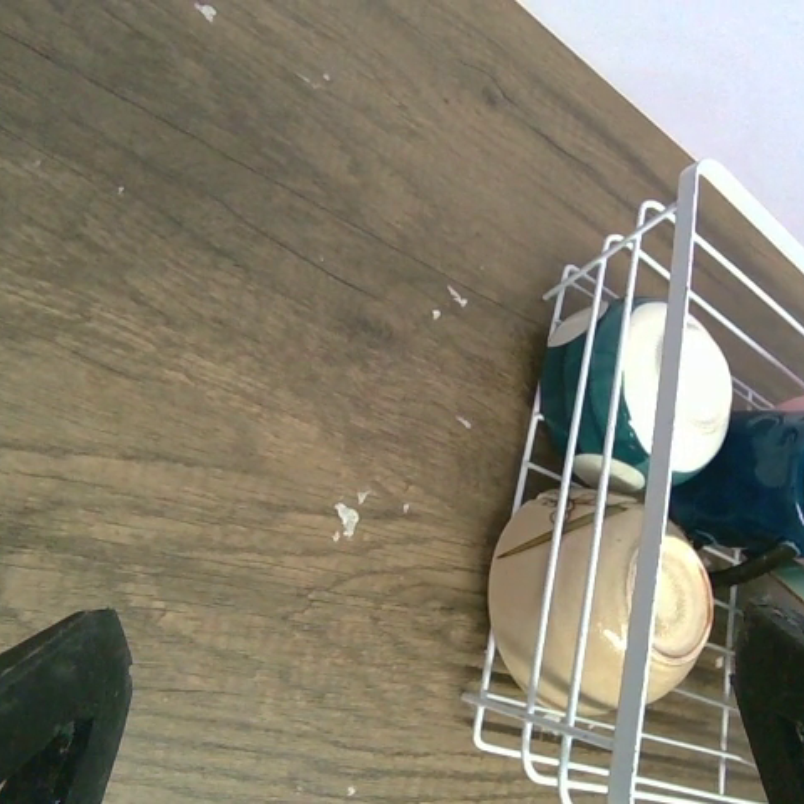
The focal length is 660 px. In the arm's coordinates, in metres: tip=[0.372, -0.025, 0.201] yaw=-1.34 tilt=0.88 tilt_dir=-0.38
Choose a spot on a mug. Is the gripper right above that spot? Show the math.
Mug: at (786, 493)
Spot straight below the gripper: (144, 605)
Gap right in the image ≈ 0.296 m
Gap up in the image ≈ 0.051 m
Image right, in the arm's axes = (cos(yaw), sin(yaw)) = (cos(-1.34), sin(-1.34)) = (0.229, -0.973)
Image up, in the arm's axes = (-sin(yaw), cos(yaw)) = (0.973, 0.229)
Move = gap right × image right + gap up × image up = 0.296 × (0.229, -0.973) + 0.051 × (0.973, 0.229) = (0.117, -0.276) m
Target = tip + move = (0.372, -0.025) + (0.117, -0.276) = (0.489, -0.301) m
Length of the move = √(0.117² + (-0.276)²) = 0.300 m
Lined up (within 0.02 m)? 0.300 ≥ 0.02, so no
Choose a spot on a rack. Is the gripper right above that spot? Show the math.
Rack: at (685, 752)
Spot straight below the gripper: (144, 605)
Gap right in the image ≈ 0.325 m
Gap up in the image ≈ -0.098 m
Image right, in the arm's axes = (cos(yaw), sin(yaw)) = (cos(-1.34), sin(-1.34)) = (0.229, -0.973)
Image up, in the arm's axes = (-sin(yaw), cos(yaw)) = (0.973, 0.229)
Move = gap right × image right + gap up × image up = 0.325 × (0.229, -0.973) + (-0.098) × (0.973, 0.229) = (-0.021, -0.339) m
Target = tip + move = (0.372, -0.025) + (-0.021, -0.339) = (0.351, -0.364) m
Length of the move = √((-0.021)² + (-0.339)²) = 0.340 m
Lined up (within 0.02 m)? 0.340 ≥ 0.02, so no
